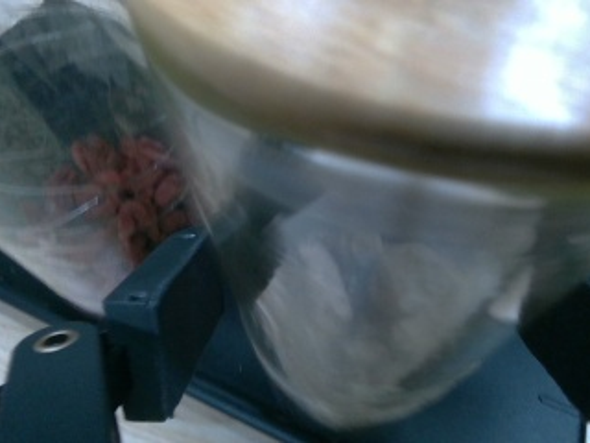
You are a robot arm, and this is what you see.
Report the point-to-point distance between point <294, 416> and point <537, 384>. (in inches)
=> 3.9
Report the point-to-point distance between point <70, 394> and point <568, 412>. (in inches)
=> 6.8
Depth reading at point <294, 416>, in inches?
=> 6.1
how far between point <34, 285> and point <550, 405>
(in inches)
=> 8.8
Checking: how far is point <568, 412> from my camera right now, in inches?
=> 5.8
